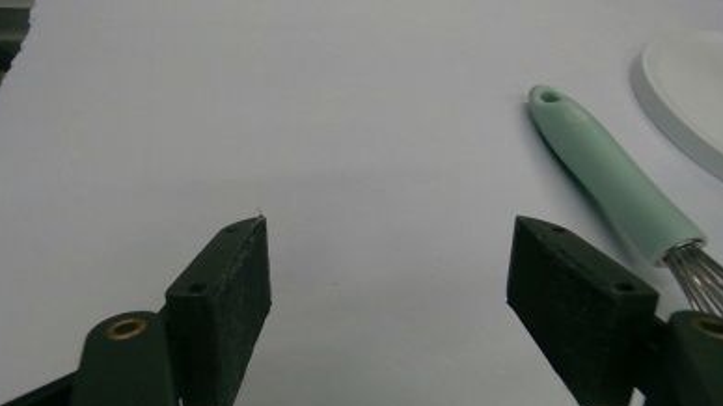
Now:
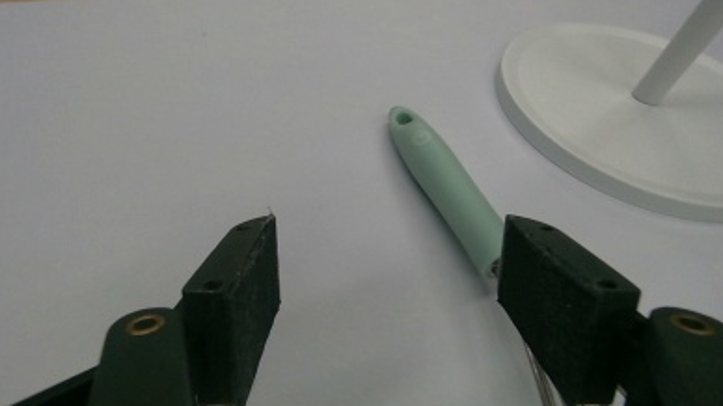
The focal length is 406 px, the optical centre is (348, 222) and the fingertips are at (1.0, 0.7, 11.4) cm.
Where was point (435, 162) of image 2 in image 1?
[592, 142]
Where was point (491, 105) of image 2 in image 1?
[628, 98]
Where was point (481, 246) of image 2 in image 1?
[651, 231]
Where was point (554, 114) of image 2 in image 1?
[701, 115]
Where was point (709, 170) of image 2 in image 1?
out of view
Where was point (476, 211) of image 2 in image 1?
[644, 195]
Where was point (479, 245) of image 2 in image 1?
[648, 229]
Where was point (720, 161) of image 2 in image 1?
out of view
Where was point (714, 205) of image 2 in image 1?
out of view
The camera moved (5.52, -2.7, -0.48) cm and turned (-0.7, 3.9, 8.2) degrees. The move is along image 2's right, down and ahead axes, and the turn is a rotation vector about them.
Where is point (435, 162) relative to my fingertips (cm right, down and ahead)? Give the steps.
In image 1: (592, 142)
Lens distortion: small
Corrected for the turn = (592, 142) rotated by (0.7, -3.9, -8.2) degrees = (543, 109)
Shift in x = 543 - 435 = 108 px
Pixels from centre = 543 - 348 = 195 px
Depth = (focal length · move right - pixels from centre · move ahead) / shift = (406 · 5.52 - 195 · (-0.48)) / 108 = (2241.12 - (-93.6)) / 108 = 2334.72 / 108 = 21.6 cm
Right of the camera = (x - centre x) · depth / focal length = (435 - 348) · 21.6 / 406 = 4.6 cm
Down from the camera = (y - centre y) · depth / focal length = (162 - 222) · 21.6 / 406 = -3.2 cm
Offset = (right, down, depth) - fingertips = (4.6, -3.2, 21.6) - (1.0, 0.7, 11.4) = (3.6, -3.9, 10.2) cm
Would closing now pinch that exact spot? no
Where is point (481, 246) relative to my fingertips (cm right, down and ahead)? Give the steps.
In image 1: (651, 231)
Lens distortion: small
Corrected for the turn = (651, 231) rotated by (0.7, -3.9, -8.2) degrees = (608, 186)
Shift in x = 608 - 481 = 127 px
Pixels from centre = 608 - 348 = 260 px
Depth = (focal length · move right - pixels from centre · move ahead) / shift = (406 · 5.52 - 260 · (-0.48)) / 127 = (2241.12 - (-124.8)) / 127 = 2365.92 / 127 = 18.6 cm
Right of the camera = (x - centre x) · depth / focal length = (481 - 348) · 18.6 / 406 = 6.1 cm
Down from the camera = (y - centre y) · depth / focal length = (246 - 222) · 18.6 / 406 = 1.1 cm
Offset = (right, down, depth) - fingertips = (6.1, 1.1, 18.6) - (1.0, 0.7, 11.4) = (5.1, 0.4, 7.2) cm
Would closing now pinch that exact spot? no
